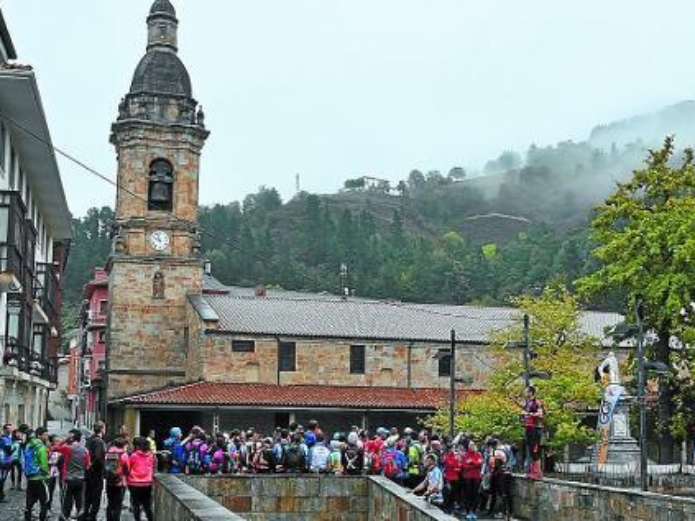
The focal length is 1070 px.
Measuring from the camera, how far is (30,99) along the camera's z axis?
2318cm

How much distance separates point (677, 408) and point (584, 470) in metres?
6.01

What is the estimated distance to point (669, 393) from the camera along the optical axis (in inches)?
1342

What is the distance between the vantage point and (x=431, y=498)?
18.9 metres

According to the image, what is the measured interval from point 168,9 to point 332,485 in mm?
36307

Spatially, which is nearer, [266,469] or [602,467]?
[266,469]

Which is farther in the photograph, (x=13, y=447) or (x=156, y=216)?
(x=156, y=216)

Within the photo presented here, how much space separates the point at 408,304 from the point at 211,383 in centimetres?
1390

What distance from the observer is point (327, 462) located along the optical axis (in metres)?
22.8

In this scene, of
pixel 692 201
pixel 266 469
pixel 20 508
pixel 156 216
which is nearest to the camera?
pixel 20 508

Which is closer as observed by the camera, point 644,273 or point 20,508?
point 20,508

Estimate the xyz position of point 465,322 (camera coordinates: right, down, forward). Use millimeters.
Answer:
(6380, 3373, 57859)

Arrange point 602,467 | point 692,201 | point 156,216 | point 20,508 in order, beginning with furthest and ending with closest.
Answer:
point 156,216 > point 692,201 > point 602,467 > point 20,508

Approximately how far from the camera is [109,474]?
15.0m

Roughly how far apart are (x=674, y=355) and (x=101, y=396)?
33852 mm

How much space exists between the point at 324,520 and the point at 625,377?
732 inches

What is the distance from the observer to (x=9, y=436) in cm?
1862

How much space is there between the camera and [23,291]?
1046 inches

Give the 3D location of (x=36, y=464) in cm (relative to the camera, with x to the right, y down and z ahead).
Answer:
(-454, 298, 1540)

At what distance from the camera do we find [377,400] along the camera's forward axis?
165 ft

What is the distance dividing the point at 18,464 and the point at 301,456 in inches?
237

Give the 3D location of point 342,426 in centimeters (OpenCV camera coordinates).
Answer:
(-24, 777, 4990)

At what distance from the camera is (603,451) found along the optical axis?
93.2 ft
